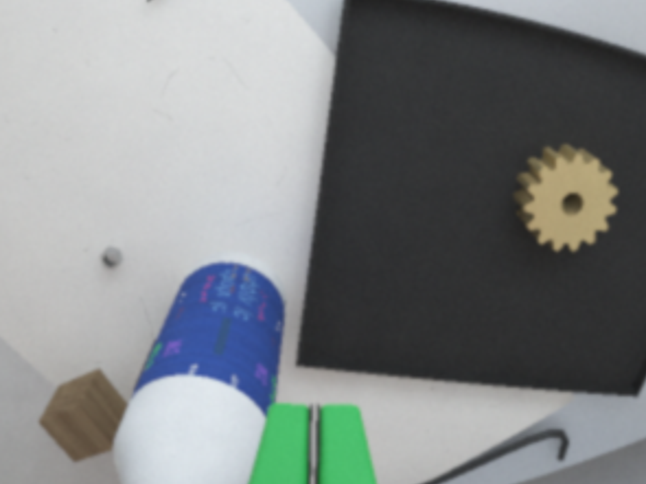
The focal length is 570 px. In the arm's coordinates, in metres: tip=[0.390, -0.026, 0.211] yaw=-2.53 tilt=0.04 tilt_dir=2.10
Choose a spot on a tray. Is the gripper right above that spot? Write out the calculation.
Tray: pixel (450, 185)
Where the gripper would land: (319, 148)
Gap right in the picture ≈ 0.076 m
Gap up in the picture ≈ -0.018 m
Picture right, in the arm's axes = (cos(yaw), sin(yaw)) = (cos(-2.53), sin(-2.53)) = (-0.819, -0.574)
Picture up, in the arm's axes = (-sin(yaw), cos(yaw)) = (0.574, -0.819)
Move = gap right × picture right + gap up × picture up = 0.076 × (-0.819, -0.574) + (-0.018) × (0.574, -0.819) = (-0.073, -0.029) m
Goal = tip + move = (0.390, -0.026) + (-0.073, -0.029) = (0.317, -0.055) m
Length of the move = √((-0.073)² + (-0.029)²) = 0.079 m
Lined up (within 0.02 m)? 0.079 ≥ 0.02, so no
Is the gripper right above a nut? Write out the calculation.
Nut: pixel (106, 261)
Where the gripper would land: (319, 148)
Gap right in the picture ≈ -0.137 m
Gap up in the picture ≈ -0.070 m
Picture right, in the arm's axes = (cos(yaw), sin(yaw)) = (cos(-2.53), sin(-2.53)) = (-0.819, -0.574)
Picture up, in the arm's axes = (-sin(yaw), cos(yaw)) = (0.574, -0.819)
Move = gap right × picture right + gap up × picture up = -0.137 × (-0.819, -0.574) + (-0.070) × (0.574, -0.819) = (0.072, 0.136) m
Goal = tip + move = (0.390, -0.026) + (0.072, 0.136) = (0.462, 0.110) m
Length of the move = √(0.072² + 0.136²) = 0.154 m
Lined up (within 0.02 m)? 0.154 ≥ 0.02, so no
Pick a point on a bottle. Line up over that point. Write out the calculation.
Bottle: pixel (198, 421)
Where the gripper would land: (319, 148)
Gap right in the picture ≈ -0.047 m
Gap up in the picture ≈ -0.069 m
Picture right, in the arm's axes = (cos(yaw), sin(yaw)) = (cos(-2.53), sin(-2.53)) = (-0.819, -0.574)
Picture up, in the arm's axes = (-sin(yaw), cos(yaw)) = (0.574, -0.819)
Move = gap right × picture right + gap up × picture up = -0.047 × (-0.819, -0.574) + (-0.069) × (0.574, -0.819) = (-0.001, 0.083) m
Goal = tip + move = (0.390, -0.026) + (-0.001, 0.083) = (0.389, 0.057) m
Length of the move = √((-0.001)² + 0.083²) = 0.083 m
Lined up to begin with (within 0.02 m)? 0.083 ≥ 0.02, so no
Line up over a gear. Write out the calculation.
Gear: pixel (577, 209)
Where the gripper would land: (319, 148)
Gap right in the picture ≈ 0.152 m
Gap up in the picture ≈ -0.022 m
Picture right, in the arm's axes = (cos(yaw), sin(yaw)) = (cos(-2.53), sin(-2.53)) = (-0.819, -0.574)
Picture up, in the arm's axes = (-sin(yaw), cos(yaw)) = (0.574, -0.819)
Move = gap right × picture right + gap up × picture up = 0.152 × (-0.819, -0.574) + (-0.022) × (0.574, -0.819) = (-0.137, -0.069) m
Goal = tip + move = (0.390, -0.026) + (-0.137, -0.069) = (0.253, -0.095) m
Length of the move = √((-0.137)² + (-0.069)²) = 0.153 m
Lined up to begin with (within 0.02 m)? 0.153 ≥ 0.02, so no
